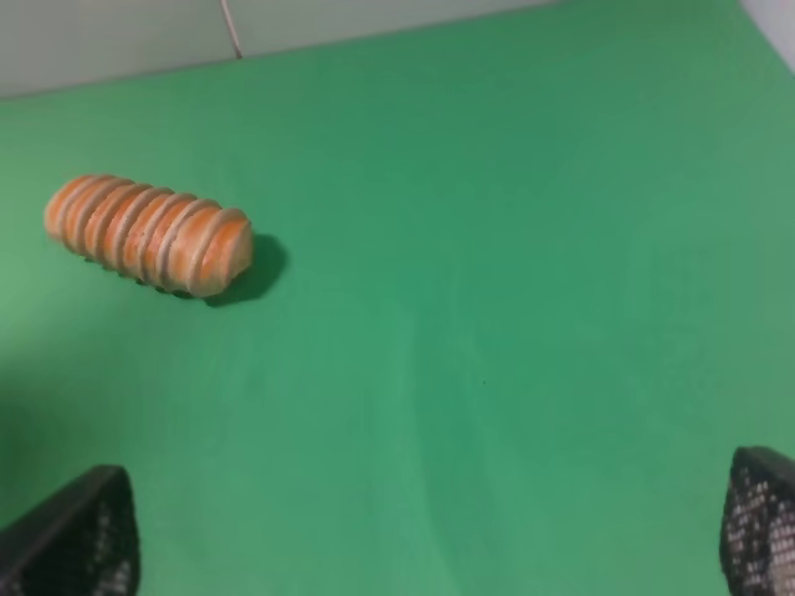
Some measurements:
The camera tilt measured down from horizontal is 50°.
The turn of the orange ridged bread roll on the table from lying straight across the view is 24°.
